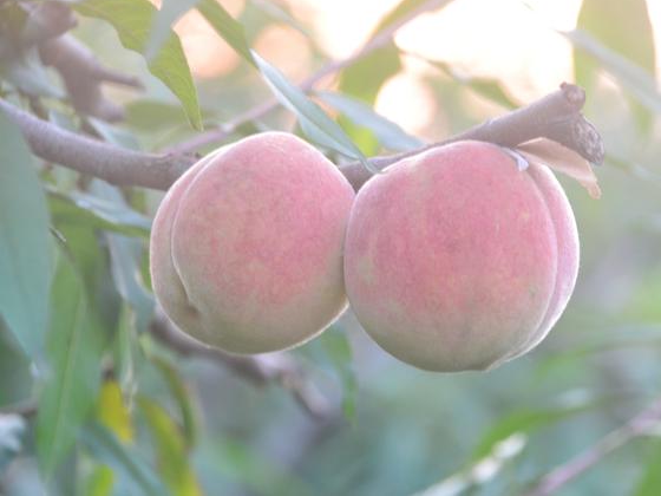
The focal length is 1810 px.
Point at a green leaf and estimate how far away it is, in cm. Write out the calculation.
Position in the image: (67, 367)
Endpoints: (48, 474), (72, 266)
Apparent size = sqrt((72 - 48)**2 + (474 - 266)**2) = 209 px
Real size ~ 8.5 cm
Depth = focal length * real size / apparent size = 1810 * 8.5 / 209 = 73.6 cm
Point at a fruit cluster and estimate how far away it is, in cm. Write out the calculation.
Position in the image: (370, 249)
Endpoints: (150, 242), (578, 260)
Apparent size = sqrt((578 - 150)**2 + (260 - 242)**2) = 428 px
Real size ~ 12.4 cm
Depth = focal length * real size / apparent size = 1810 * 12.4 / 428 = 52.4 cm
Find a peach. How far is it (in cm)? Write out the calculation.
Position in the image: (460, 256)
Endpoints: (349, 299), (571, 216)
Apparent size = sqrt((571 - 349)**2 + (299 - 216)**2) = 237 px
Real size ~ 6.8 cm
Depth = focal length * real size / apparent size = 1810 * 6.8 / 237 = 51.9 cm
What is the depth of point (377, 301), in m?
0.52
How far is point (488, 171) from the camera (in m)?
0.52
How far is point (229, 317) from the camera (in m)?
0.53
